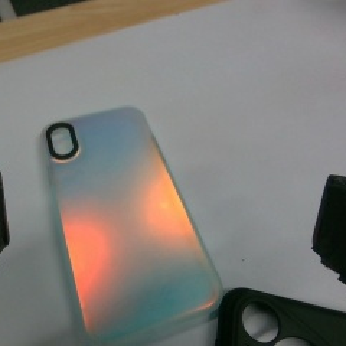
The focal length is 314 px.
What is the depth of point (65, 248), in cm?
17.8
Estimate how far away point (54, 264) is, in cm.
17.3
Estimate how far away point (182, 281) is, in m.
0.169
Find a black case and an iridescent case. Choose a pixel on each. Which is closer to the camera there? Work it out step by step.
Black case: at (287, 325), depth ≈ 14.9 cm
Iridescent case: at (126, 222), depth ≈ 18.8 cm
Depths: 14.9 < 18.8
Closer to the camera: black case
